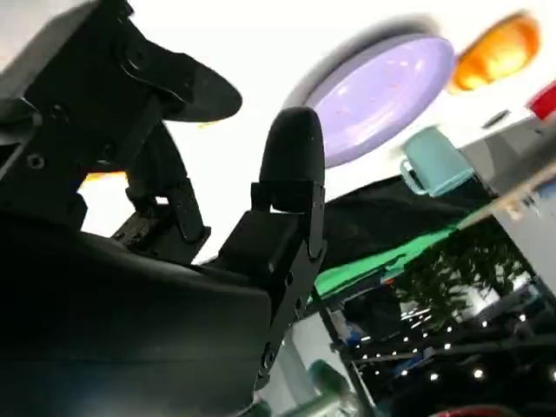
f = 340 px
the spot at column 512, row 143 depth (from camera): 202 centimeters
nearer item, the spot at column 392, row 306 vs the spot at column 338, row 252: The spot at column 338, row 252
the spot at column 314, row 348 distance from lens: 178 centimeters
